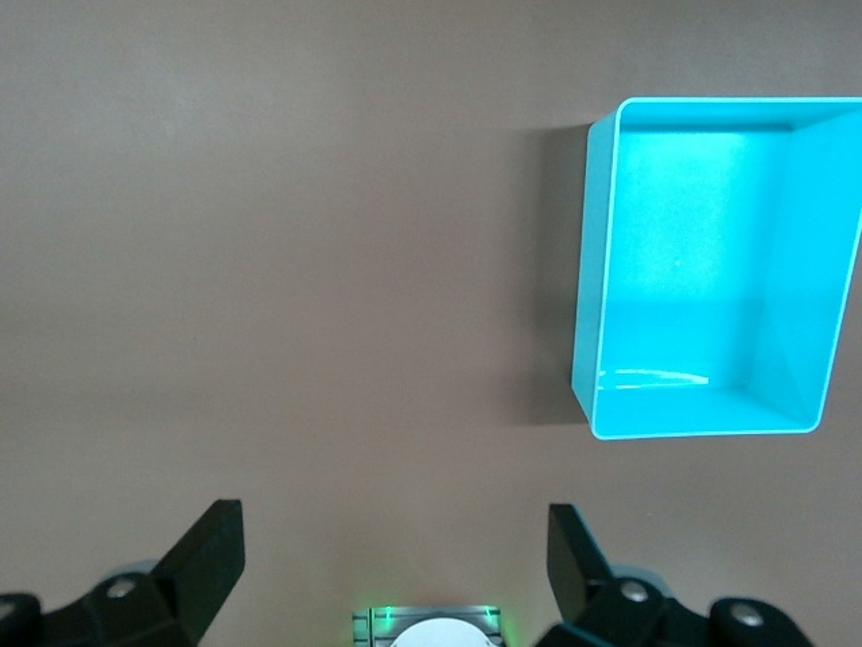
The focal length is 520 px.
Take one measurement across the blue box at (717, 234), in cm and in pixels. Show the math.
Physical size ~ 31.0 cm
Edge pixels: (717, 99), (717, 433)
Size in the image = 433 - 99 = 334 px
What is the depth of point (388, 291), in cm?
55.0
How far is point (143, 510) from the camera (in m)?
0.613
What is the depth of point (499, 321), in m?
0.566
